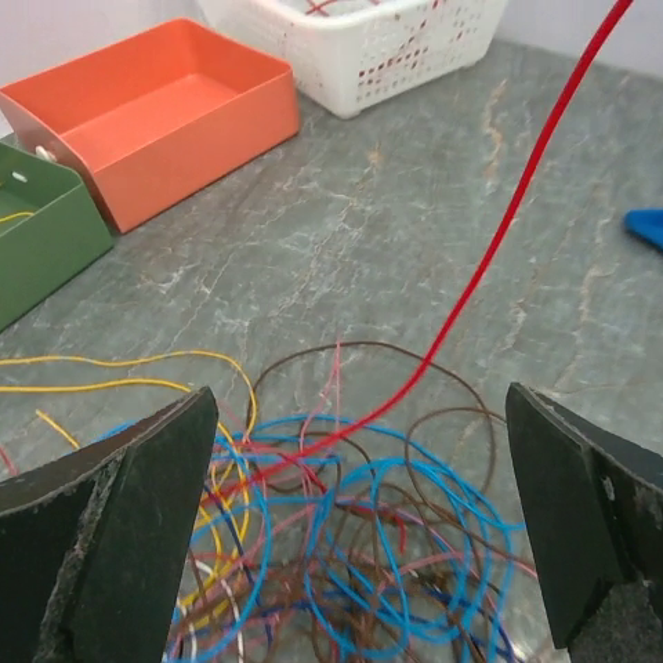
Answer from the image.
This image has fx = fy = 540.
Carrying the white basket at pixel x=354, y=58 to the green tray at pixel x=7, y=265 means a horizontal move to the left in the frame.
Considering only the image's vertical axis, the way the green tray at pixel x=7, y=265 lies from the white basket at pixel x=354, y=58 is down.
